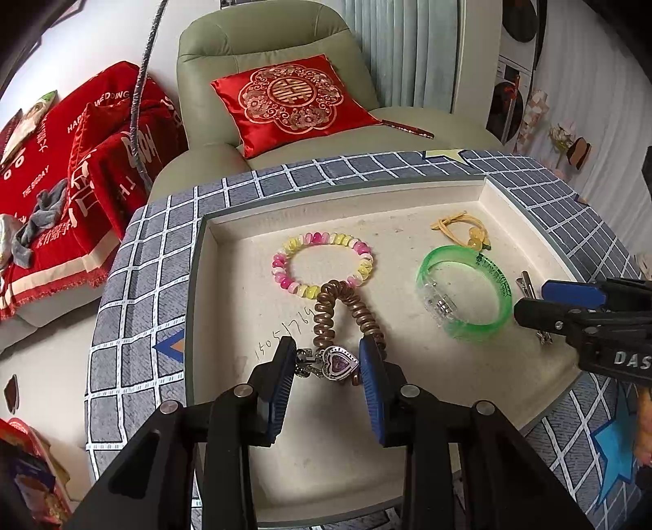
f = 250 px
estimated width of the heart charm at [340, 363]	19 mm
the red cushion at [281, 104] depth value	569 mm
